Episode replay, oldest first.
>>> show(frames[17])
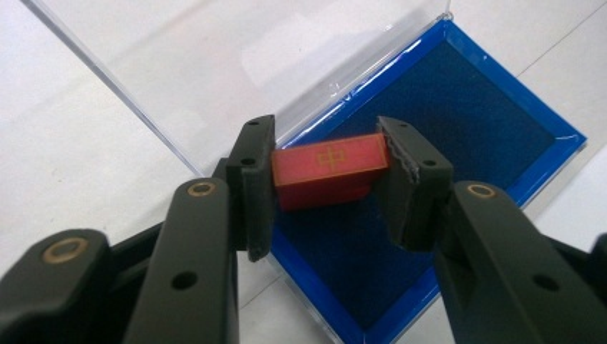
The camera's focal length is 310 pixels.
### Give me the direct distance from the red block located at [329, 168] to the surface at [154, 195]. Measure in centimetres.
9.6

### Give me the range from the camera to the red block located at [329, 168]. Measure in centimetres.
7.9

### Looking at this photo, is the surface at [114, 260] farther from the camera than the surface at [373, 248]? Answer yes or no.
no

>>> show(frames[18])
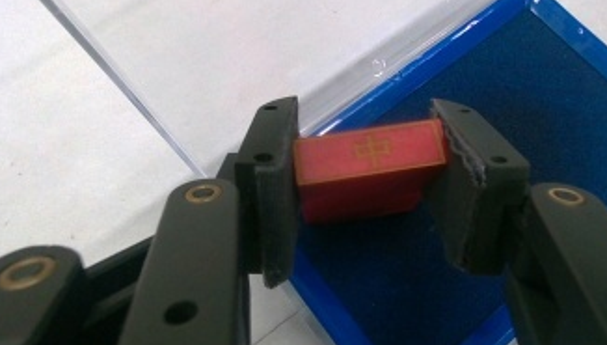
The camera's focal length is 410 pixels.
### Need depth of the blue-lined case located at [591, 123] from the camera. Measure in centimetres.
12.4

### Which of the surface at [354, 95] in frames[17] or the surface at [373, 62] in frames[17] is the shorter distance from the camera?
surface at [354, 95] in frames[17]

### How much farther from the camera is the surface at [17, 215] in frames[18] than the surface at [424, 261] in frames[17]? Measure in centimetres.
2.5

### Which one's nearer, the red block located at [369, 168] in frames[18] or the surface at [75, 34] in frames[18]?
red block located at [369, 168] in frames[18]

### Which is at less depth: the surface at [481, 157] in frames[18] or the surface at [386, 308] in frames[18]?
surface at [481, 157] in frames[18]

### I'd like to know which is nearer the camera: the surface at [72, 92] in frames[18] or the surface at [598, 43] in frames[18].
surface at [598, 43] in frames[18]

